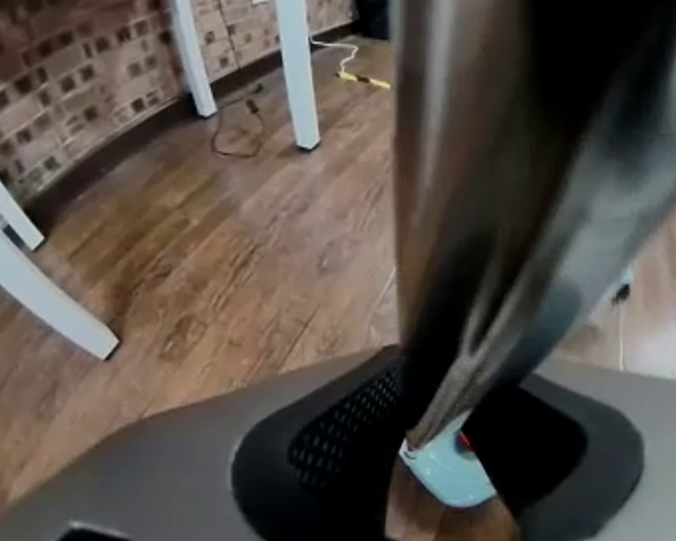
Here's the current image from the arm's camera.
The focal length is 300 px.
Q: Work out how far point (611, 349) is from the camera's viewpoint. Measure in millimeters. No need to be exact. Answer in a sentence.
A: The distance between the camera and point (611, 349) comes out to 468 mm.
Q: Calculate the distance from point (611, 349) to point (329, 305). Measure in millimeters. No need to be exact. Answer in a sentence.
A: Measured point to point, point (611, 349) and point (329, 305) are 592 mm apart.
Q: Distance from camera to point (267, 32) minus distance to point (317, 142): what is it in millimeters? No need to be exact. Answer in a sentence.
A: The depth of point (267, 32) exceeds that of point (317, 142) by 238 mm.
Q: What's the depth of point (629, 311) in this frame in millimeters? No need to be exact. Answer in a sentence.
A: Point (629, 311) sits 493 mm from the camera.
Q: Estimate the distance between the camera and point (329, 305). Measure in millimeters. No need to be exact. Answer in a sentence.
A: The depth of point (329, 305) is 619 mm.
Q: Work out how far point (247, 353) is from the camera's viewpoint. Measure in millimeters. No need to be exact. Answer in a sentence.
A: Judging by eye, point (247, 353) is 585 mm from the camera.
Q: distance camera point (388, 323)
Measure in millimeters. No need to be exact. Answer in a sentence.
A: Point (388, 323) has a depth from the camera of 584 mm.
